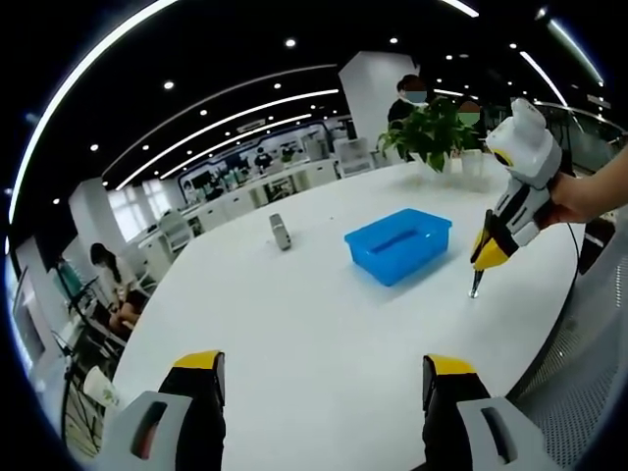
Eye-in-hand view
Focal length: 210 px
Quick check: how far is the blue container at (412, 261) from pixel (236, 293) in m?
Answer: 0.344
Work out how far the blue container at (412, 261) is from the camera's viewpoint. [m]
Answer: 0.303
Out of pixel (444, 269) and pixel (186, 144), which one is the farther away?
Answer: pixel (186, 144)
What's the as-the-crow-flies distance from pixel (498, 309) to pixel (444, 269) in m?
Answer: 0.120
